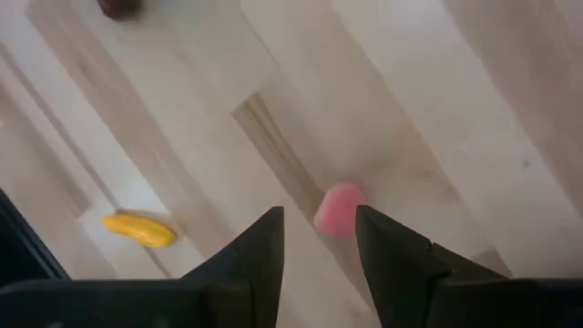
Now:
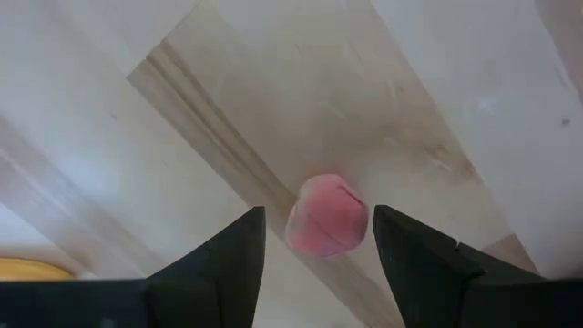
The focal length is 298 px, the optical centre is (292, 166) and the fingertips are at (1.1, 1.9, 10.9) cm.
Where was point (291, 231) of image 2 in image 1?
[318, 220]
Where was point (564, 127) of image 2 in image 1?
[525, 167]
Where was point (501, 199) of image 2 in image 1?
[481, 219]
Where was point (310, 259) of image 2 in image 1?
[330, 244]
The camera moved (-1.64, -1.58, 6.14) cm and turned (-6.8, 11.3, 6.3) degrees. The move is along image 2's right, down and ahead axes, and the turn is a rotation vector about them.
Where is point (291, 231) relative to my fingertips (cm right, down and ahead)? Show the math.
Match in image 1: (318, 220)
Lens distortion: small
With the camera's turn undone = (318, 220) rotated by (6.8, -11.3, -6.3) degrees = (263, 184)
Parallax in y = 184 - 231 = -47 px
Pixels from centre = 184 - 166 = 18 px
Depth = (focal length * move down - pixels from centre * move ahead) / parallax = (298 * (-1.58) - 18 * 6.14) / (-47) = (-470.84 - 110.52) / (-47) = -581.36 / (-47) = 12.4 cm
Right of the camera = (x - centre x) * depth / focal length = (291 - 292) * 12.4 / 298 = 0.0 cm
Down from the camera = (y - centre y) * depth / focal length = (231 - 166) * 12.4 / 298 = 2.7 cm
From the fingertips = (right, down, depth) - fingertips = (0.0, 2.7, 12.4) - (1.1, 1.9, 10.9) = (-1.1, 0.8, 1.5) cm
Would the fingertips close on that exact spot? maybe
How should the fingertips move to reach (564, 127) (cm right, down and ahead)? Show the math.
Match in image 1: (525, 167)
Lens distortion: small
With the camera's turn undone = (525, 167) rotated by (6.8, -11.3, -6.3) degrees = (441, 114)
Parallax in x = 441 - 564 = -123 px
Pixels from centre = 441 - 292 = 149 px
Depth = (focal length * move right - pixels from centre * move ahead) / parallax = (298 * (-1.64) - 149 * 6.14) / (-123) = (-488.72 - 914.86) / (-123) = -1403.58 / (-123) = 11.4 cm
Right of the camera ≈ 10.6 cm
Down from the camera ≈ -1.5 cm
From the fingertips = (right, down, depth) - fingertips = (10.6, -1.5, 11.4) - (1.1, 1.9, 10.9) = (9.5, -3.4, 0.5) cm
Would the fingertips close on that exact spot? no
